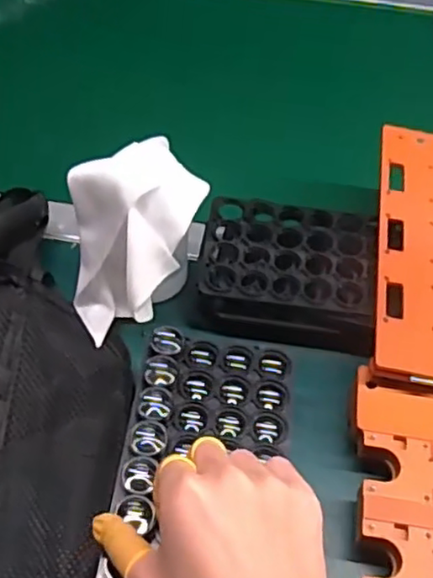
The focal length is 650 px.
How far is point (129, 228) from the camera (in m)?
0.423
